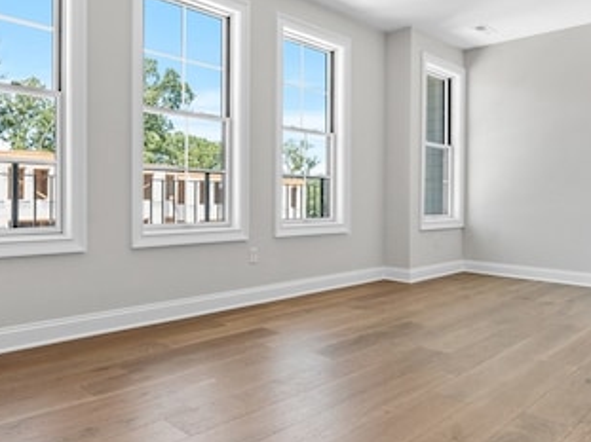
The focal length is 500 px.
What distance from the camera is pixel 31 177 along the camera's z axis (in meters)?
2.95

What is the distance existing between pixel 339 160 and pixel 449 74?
6.65ft

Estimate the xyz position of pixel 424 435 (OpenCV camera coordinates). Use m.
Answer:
(0.48, 0.81, 1.96)

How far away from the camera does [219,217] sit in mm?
4074

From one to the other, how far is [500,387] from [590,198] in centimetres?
372

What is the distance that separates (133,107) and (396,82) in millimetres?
3236

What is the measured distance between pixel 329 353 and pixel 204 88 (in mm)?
2265

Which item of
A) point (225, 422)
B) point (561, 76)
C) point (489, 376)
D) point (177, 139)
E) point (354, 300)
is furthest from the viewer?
point (561, 76)

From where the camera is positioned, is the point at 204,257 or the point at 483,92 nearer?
the point at 204,257

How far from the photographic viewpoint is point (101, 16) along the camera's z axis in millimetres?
3098

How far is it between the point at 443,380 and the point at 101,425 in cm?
161

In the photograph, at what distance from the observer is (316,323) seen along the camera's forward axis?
3605 millimetres

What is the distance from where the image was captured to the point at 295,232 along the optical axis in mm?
4561

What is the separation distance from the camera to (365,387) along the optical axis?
2422 mm

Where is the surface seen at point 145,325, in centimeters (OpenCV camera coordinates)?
(-105, 72, 340)

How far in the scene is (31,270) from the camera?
287 centimetres

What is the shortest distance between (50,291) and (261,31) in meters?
2.67

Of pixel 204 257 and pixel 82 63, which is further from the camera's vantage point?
pixel 204 257

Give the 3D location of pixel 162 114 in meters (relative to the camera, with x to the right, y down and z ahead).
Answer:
(-1.00, -0.79, 3.59)

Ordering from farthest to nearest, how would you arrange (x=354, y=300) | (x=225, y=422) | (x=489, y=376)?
(x=354, y=300) → (x=489, y=376) → (x=225, y=422)

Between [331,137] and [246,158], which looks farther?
[331,137]

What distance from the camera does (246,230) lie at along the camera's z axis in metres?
4.11

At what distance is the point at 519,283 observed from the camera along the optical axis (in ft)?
17.9
